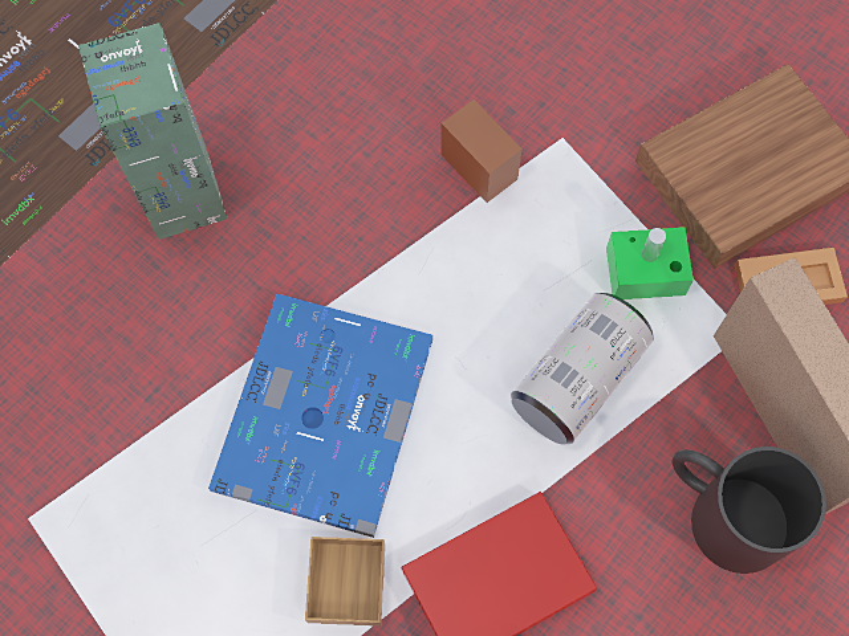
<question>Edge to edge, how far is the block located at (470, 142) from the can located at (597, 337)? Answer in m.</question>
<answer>0.138</answer>
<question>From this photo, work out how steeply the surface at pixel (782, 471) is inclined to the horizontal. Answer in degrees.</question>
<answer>90</answer>
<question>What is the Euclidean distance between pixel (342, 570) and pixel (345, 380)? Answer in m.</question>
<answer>0.161</answer>
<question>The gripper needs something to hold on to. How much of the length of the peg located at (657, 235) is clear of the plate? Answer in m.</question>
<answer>0.040</answer>
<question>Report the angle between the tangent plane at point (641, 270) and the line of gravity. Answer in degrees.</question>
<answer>90</answer>
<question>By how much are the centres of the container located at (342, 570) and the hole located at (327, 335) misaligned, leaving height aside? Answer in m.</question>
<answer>0.214</answer>
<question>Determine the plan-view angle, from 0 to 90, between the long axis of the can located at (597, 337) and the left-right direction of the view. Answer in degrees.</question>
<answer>51</answer>
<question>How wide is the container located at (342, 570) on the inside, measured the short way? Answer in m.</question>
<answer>0.057</answer>
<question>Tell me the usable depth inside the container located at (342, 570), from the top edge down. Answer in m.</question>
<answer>0.022</answer>
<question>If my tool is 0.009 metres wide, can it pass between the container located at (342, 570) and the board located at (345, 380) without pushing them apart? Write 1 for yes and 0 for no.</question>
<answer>0</answer>
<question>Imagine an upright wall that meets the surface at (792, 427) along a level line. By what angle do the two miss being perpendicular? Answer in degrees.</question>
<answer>90</answer>
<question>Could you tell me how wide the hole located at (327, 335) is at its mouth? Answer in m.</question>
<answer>0.013</answer>
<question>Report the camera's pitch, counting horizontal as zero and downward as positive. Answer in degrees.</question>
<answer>70</answer>
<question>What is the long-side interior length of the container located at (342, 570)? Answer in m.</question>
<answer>0.063</answer>
